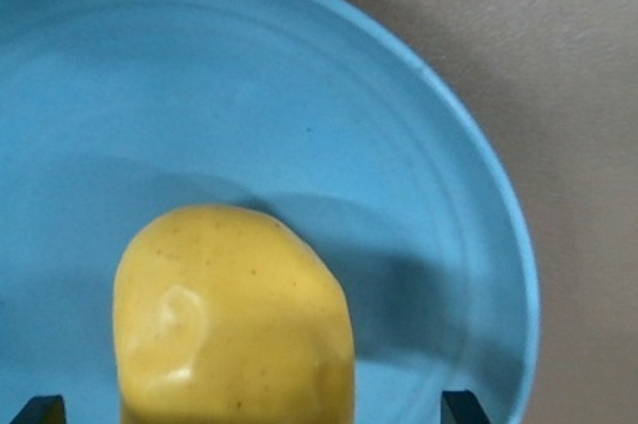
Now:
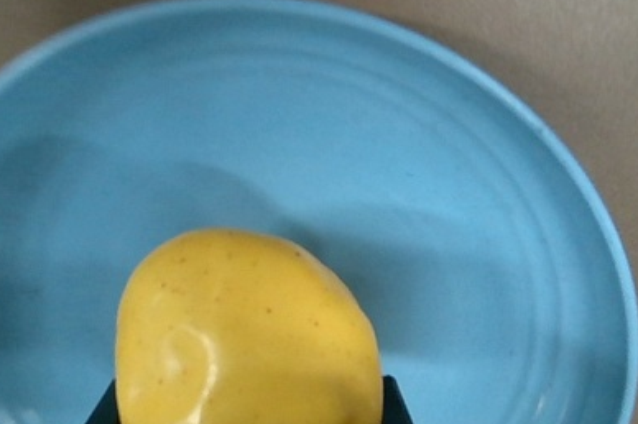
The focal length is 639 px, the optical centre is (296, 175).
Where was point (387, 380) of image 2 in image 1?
on the gripper
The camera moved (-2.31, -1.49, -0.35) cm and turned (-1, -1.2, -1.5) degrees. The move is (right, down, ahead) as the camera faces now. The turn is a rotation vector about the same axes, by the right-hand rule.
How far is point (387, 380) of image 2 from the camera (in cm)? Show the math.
Same point in image 1: it moves with the camera, so can't triangulate
Estimated depth ≈ 15.3 cm
